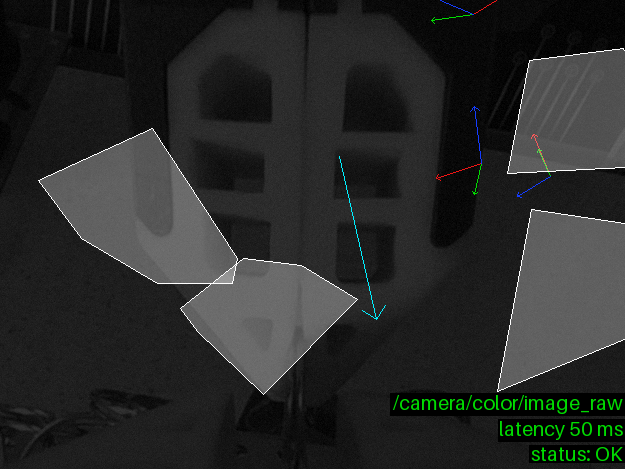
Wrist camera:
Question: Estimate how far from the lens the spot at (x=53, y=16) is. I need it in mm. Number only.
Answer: 650

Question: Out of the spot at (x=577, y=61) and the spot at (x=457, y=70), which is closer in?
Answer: spot at (x=457, y=70)

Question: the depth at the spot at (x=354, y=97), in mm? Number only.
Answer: 95

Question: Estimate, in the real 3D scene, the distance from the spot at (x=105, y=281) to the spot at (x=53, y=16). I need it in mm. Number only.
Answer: 390

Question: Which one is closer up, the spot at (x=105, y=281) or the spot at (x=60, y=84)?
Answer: spot at (x=105, y=281)

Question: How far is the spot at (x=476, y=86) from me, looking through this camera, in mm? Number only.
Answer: 88

